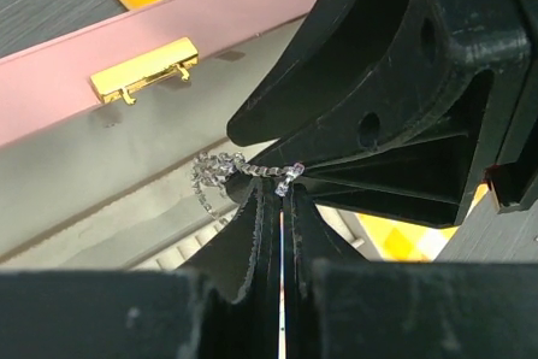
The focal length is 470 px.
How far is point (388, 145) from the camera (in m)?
0.11
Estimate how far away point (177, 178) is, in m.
0.26
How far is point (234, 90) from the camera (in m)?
0.22
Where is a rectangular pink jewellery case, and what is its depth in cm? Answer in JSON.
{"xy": [22, 135], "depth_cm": 12.8}
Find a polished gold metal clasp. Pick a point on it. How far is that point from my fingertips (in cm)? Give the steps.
Where the fingertips would meet: at (279, 189), depth ≈ 14.9 cm
Polished gold metal clasp: at (118, 81), depth ≈ 13.5 cm
Ahead = object depth - fingertip depth = 13.5 - 14.9 = -1.4 cm
Right of the fingertips ≈ -4.6 cm
Down from the fingertips ≈ -3.3 cm
Total distance = √(ahead² + right² + down²) = √((-1.4)² + (-4.6)² + (-3.3)²) = 5.8 cm
